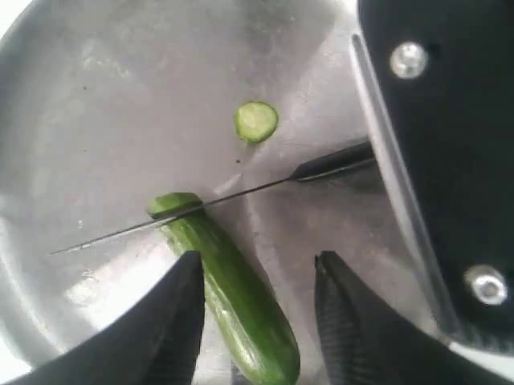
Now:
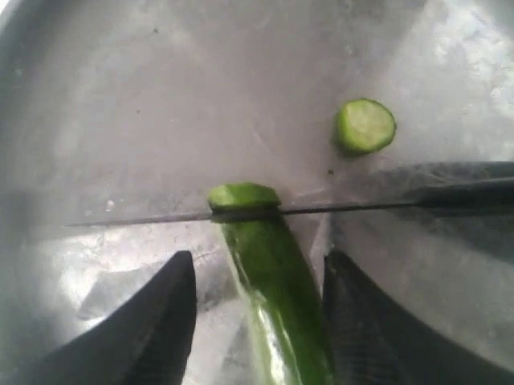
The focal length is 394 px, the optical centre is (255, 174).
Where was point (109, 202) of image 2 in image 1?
[79, 222]
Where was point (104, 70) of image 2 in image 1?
[53, 126]
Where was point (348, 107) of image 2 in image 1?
[240, 110]
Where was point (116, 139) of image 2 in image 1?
[73, 173]
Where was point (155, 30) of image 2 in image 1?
[84, 88]
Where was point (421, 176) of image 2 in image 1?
[305, 148]
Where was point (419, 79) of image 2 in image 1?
[289, 77]
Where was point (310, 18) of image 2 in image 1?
[198, 51]
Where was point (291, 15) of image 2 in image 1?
[183, 53]
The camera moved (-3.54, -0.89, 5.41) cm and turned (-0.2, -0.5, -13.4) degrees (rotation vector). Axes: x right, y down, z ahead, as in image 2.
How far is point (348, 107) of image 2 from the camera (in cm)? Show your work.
Same point in image 1: (240, 110)
Lens distortion: small
Without the rotation = (240, 110) rotated by (0.2, 0.5, 13.4) degrees = (259, 107)
Parallax in x = 259 - 348 = -89 px
Pixels from centre = 259 - 255 = 4 px
Depth = (focal length · move right - pixels from centre · move ahead) / parallax = (394 · (-3.54) - 4 · 5.41) / (-89) = (-1394.76 - 21.64) / (-89) = -1416.4 / (-89) = 15.9 cm
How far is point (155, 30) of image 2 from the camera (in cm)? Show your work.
Same point in image 1: (84, 88)
Lens distortion: small
Without the rotation = (84, 88) rotated by (0.2, 0.5, 13.4) degrees = (113, 50)
Parallax in x = 113 - 155 = -42 px
Pixels from centre = 113 - 255 = -142 px
Depth = (focal length · move right - pixels from centre · move ahead) / parallax = (394 · (-3.54) - (-142) · 5.41) / (-42) = (-1394.76 - (-768.22)) / (-42) = -626.54 / (-42) = 14.9 cm
